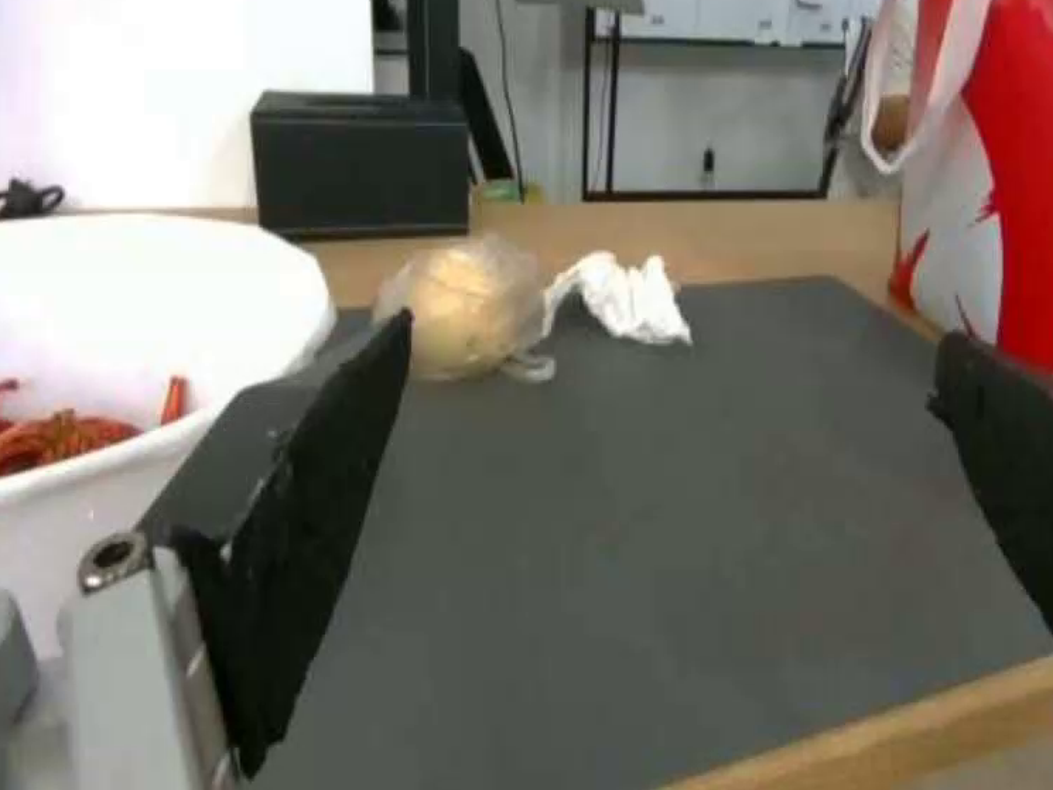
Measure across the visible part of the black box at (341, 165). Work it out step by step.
Real span ≈ 19.9 cm
Edges: (255, 165), (469, 165)
Span in the image = 469 - 255 = 214 px
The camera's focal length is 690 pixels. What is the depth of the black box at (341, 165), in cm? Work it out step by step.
Distance = focal length × real span / span in the image = 690 × 19.9 / 214 = 64.2 cm
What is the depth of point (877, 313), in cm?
63.0
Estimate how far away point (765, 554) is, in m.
0.348
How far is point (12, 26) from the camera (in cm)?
66.0
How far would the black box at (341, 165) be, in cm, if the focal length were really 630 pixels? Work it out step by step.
Distance = focal length × real span / span in the image = 630 × 19.9 / 214 = 58.6 cm
